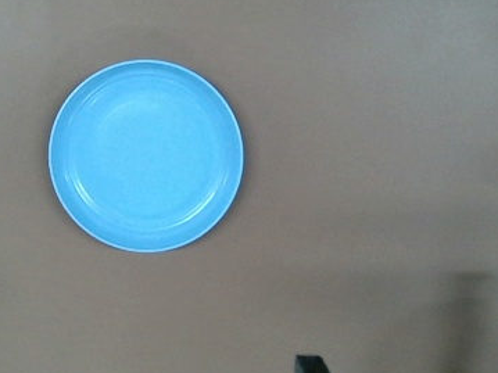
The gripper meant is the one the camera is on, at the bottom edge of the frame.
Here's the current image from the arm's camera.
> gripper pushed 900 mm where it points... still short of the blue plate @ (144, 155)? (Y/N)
N.
